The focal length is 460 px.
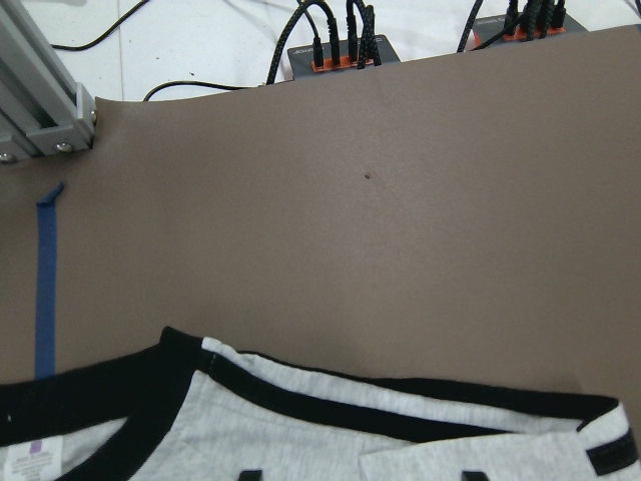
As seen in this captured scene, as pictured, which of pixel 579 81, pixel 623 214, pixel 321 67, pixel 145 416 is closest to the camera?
pixel 145 416

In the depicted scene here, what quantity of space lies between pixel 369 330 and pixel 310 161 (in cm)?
10.8

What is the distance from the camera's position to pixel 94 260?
257 millimetres

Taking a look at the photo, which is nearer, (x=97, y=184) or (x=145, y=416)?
(x=145, y=416)

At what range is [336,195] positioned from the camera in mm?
274

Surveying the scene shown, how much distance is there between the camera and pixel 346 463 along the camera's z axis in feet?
0.721

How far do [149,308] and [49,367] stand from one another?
0.056 meters

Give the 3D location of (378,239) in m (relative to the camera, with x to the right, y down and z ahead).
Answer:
(0.032, 0.001, 0.263)

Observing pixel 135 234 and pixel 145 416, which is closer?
pixel 145 416

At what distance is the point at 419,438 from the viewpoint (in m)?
0.221

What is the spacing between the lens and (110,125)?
289mm

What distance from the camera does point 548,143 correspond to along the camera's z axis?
0.944 ft

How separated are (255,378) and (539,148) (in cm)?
21.6

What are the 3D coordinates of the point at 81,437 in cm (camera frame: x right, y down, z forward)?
(-11.6, 9.6, 22.3)

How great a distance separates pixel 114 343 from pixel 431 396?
16.4 cm

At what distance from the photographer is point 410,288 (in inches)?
9.92

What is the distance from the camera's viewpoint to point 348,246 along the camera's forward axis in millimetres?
261

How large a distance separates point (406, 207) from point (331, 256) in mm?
53

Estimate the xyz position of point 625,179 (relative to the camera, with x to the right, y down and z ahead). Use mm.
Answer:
(183, -36, 278)

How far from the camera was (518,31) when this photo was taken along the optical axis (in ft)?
1.353

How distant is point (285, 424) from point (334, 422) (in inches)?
0.92

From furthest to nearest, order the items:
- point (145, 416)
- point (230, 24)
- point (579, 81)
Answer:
point (230, 24) > point (579, 81) > point (145, 416)

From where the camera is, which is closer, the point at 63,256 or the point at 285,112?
the point at 63,256
